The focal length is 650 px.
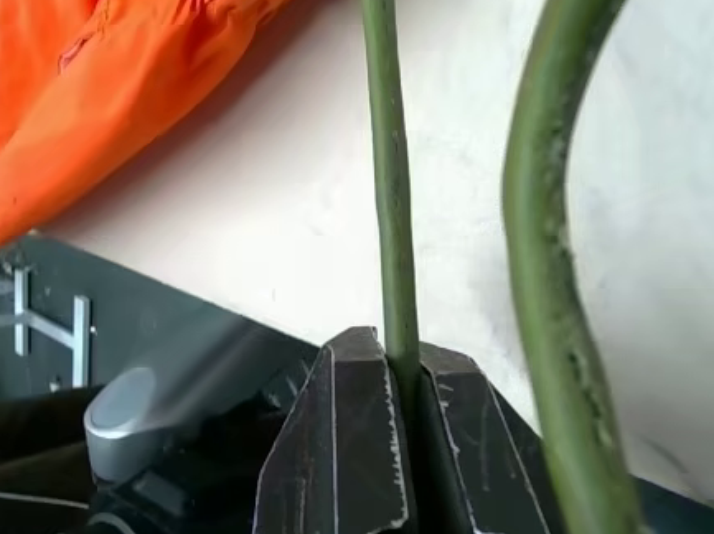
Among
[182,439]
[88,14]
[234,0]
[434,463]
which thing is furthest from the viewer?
[182,439]

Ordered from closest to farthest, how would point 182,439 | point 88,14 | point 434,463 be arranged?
1. point 434,463
2. point 88,14
3. point 182,439

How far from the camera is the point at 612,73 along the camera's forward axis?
116 millimetres

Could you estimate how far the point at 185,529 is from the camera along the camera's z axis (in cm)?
33.6

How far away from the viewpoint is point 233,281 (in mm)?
179

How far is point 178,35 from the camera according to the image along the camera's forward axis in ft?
0.539

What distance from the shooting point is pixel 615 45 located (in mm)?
116

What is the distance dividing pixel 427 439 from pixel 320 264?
3.67 inches

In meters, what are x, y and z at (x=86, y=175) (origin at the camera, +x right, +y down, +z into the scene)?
(-0.084, -0.028, 0.203)

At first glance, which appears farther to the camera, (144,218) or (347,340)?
(144,218)

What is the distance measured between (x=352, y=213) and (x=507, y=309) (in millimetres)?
44

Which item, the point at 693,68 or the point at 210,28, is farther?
the point at 210,28

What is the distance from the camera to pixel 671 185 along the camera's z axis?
0.361 ft

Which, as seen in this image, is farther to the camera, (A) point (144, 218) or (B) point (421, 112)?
(A) point (144, 218)

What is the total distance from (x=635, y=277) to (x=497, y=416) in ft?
0.185

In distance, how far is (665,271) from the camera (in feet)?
0.362

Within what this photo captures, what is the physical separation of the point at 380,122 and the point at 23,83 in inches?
7.76

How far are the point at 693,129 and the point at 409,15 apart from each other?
0.203ft

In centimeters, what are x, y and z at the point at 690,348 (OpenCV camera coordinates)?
(5.5, 1.3, 10.8)

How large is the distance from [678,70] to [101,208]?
0.594 feet

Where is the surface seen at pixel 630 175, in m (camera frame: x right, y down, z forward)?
(0.047, -0.016, 0.114)

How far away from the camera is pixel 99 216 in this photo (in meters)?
0.225

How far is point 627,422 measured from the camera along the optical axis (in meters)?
0.114
